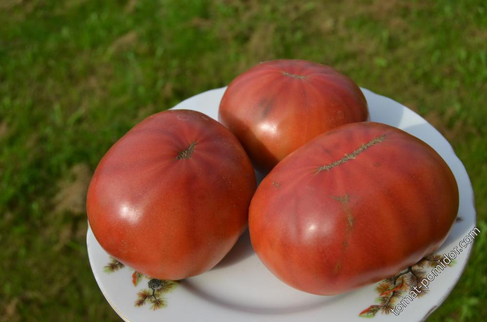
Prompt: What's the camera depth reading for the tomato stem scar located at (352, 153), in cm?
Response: approx. 40.8 centimetres

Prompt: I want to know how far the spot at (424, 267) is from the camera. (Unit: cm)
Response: approx. 42.8 centimetres

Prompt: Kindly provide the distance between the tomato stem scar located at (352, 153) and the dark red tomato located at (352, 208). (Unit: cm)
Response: approx. 3.8 centimetres

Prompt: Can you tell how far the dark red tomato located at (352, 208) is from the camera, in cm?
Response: approx. 38.6 centimetres

